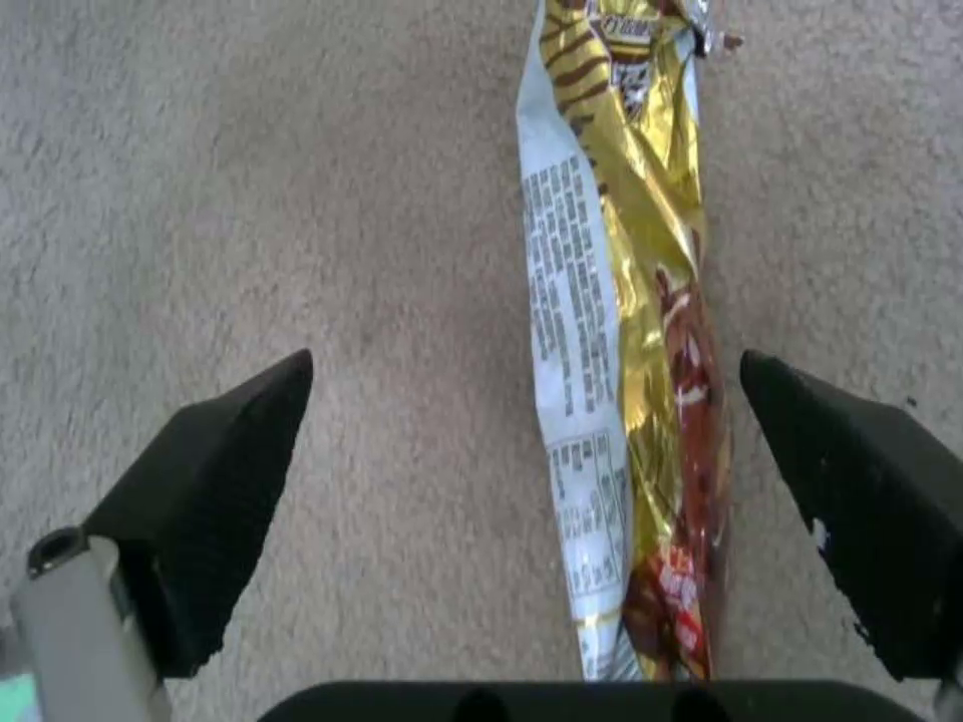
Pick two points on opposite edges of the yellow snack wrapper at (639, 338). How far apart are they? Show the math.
Real size ≈ 5.1 cm
Edges: (531, 343), (711, 335)
Size in pixels = sqrt((711 - 531)^2 + (343 - 335)^2) = 180 px
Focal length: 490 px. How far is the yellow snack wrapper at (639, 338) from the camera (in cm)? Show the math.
Distance = focal length * real size / size in pixels = 490 * 5.1 / 180 = 13.9 cm
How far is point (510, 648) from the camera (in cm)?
16.5
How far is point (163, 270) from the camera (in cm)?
20.0
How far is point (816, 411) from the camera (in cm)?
9.3
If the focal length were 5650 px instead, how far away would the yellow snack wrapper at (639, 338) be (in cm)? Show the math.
Distance = focal length * real size / size in pixels = 5650 * 5.1 / 180 = 160.1 cm
